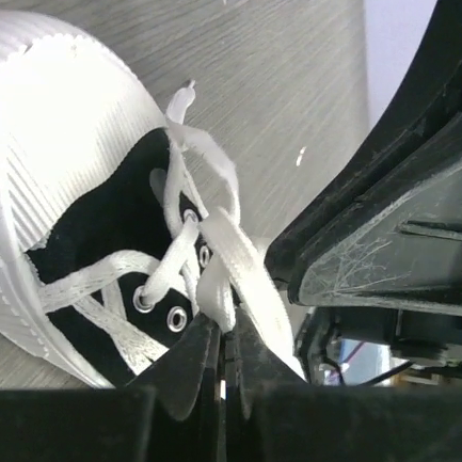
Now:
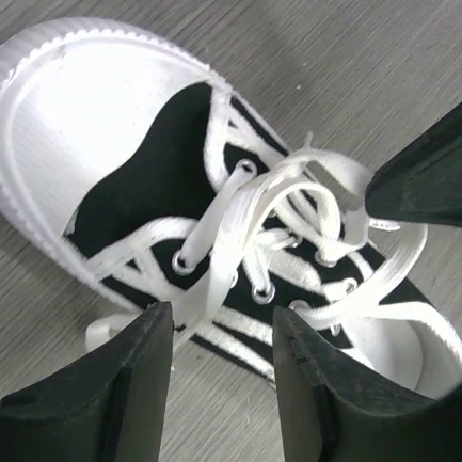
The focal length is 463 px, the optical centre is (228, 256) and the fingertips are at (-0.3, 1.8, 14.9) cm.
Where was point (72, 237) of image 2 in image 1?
[35, 255]
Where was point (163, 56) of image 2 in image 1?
[140, 90]
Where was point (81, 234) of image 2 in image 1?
[50, 252]
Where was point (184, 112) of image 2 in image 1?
[146, 150]
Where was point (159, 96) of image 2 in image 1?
[138, 130]
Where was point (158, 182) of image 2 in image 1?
[123, 214]
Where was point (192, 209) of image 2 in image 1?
[148, 248]
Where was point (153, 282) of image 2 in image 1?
[113, 317]
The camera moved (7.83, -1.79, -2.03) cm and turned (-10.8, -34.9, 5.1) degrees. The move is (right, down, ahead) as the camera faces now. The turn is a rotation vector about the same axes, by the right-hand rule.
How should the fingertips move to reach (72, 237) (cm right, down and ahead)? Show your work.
Same point in image 1: (35, 255)
Lens distortion: small
Without the rotation = (35, 255) rotated by (10.8, 34.9, -5.1) degrees = (325, 171)
Shift in x = 325 − 72 = 253 px
Pixels from centre = 325 − 228 = 97 px
Depth = (focal length × move right − pixels from centre × move ahead) ÷ shift = (463 × 7.83 − 97 × (-2.03)) ÷ 253 = (3625.29 − (-196.91)) ÷ 253 = 3822.2 ÷ 253 = 15.1 cm
Right of the camera = (x − centre x) × depth ÷ focal length = (72 − 228) × 15.1 ÷ 463 = -5.1 cm
Down from the camera = (y − centre y) × depth ÷ focal length = (237 − 256) × 15.1 ÷ 463 = -0.6 cm
Offset = (right, down, depth) − fingertips = (-5.1, -0.6, 15.1) − (-0.3, 1.8, 14.9) = (-4.8, -2.4, 0.2) cm
Between the fingers? no
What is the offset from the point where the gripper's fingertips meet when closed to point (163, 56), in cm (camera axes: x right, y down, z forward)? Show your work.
Same point in image 1: (140, 90)
Lens distortion: small
Without the rotation = (140, 90) rotated by (10.8, 34.9, -5.1) degrees = (419, -39)
Shift in x = 419 − 163 = 256 px
Pixels from centre = 419 − 228 = 191 px
Depth = (focal length × move right − pixels from centre × move ahead) ÷ shift = (463 × 7.83 − 191 × (-2.03)) ÷ 256 = (3625.29 − (-387.73)) ÷ 256 = 4013.02 ÷ 256 = 15.7 cm
Right of the camera = (x − centre x) × depth ÷ focal length = (163 − 228) × 15.7 ÷ 463 = -2.2 cm
Down from the camera = (y − centre y) × depth ÷ focal length = (56 − 256) × 15.7 ÷ 463 = -6.8 cm
Offset = (right, down, depth) − fingertips = (-2.2, -6.8, 15.7) − (-0.3, 1.8, 14.9) = (-1.9, -8.6, 0.8) cm
Between the fingers? no
